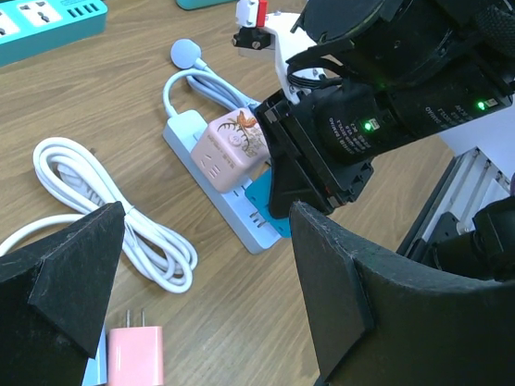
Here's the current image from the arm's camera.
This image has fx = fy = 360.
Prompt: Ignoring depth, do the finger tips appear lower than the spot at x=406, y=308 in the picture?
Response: No.

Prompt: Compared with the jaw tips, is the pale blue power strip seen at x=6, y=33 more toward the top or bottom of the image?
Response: Top.

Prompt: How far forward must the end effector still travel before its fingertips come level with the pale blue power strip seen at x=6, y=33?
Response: About 0.250 meters.

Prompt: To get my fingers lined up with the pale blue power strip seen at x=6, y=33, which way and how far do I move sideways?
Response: 0.208 meters to the left.

